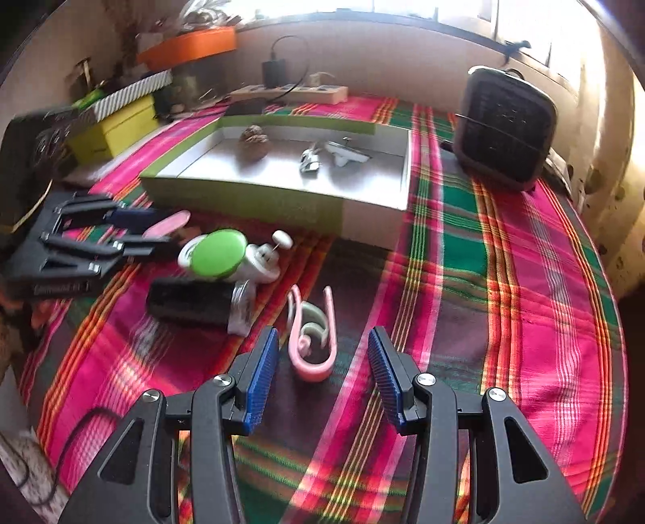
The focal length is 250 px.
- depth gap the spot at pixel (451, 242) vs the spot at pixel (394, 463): 82 millimeters
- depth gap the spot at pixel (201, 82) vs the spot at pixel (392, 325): 314 millimeters
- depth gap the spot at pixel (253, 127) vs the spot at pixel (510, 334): 122 millimeters
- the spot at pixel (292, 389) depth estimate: 111 millimeters
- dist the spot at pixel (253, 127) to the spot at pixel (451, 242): 238 millimeters
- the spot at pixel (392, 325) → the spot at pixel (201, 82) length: 693 millimeters
